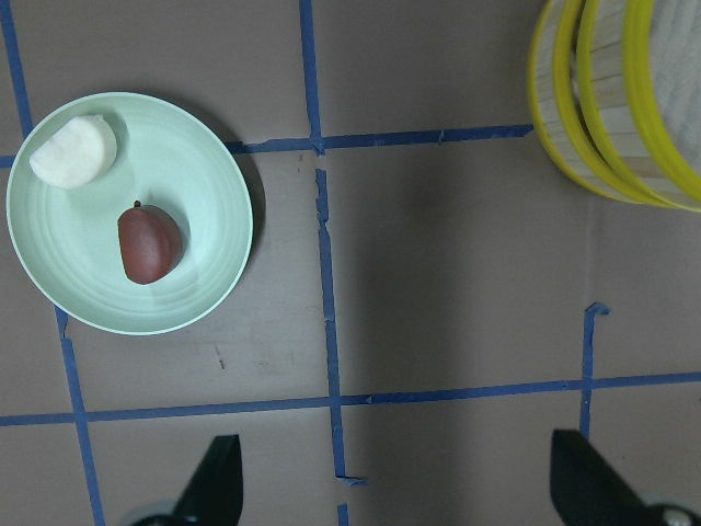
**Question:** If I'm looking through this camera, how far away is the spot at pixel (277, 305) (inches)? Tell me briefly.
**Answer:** The distance between the lens and the spot at pixel (277, 305) is 18.3 in.

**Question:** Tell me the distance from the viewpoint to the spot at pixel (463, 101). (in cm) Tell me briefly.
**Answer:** Along the camera's viewing axis, the spot at pixel (463, 101) is 42.9 cm out.

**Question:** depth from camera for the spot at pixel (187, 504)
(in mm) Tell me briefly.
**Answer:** The spot at pixel (187, 504) is at a depth of 112 mm.

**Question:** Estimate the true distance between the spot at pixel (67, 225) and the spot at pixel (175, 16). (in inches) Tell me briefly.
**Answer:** Straight-line distance, the spot at pixel (67, 225) to the spot at pixel (175, 16): 7.8 in.

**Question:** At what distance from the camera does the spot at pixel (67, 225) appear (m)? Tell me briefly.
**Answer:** From where the picture was taken, the spot at pixel (67, 225) is about 0.439 m away.

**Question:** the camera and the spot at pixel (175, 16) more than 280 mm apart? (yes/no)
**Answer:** Yes

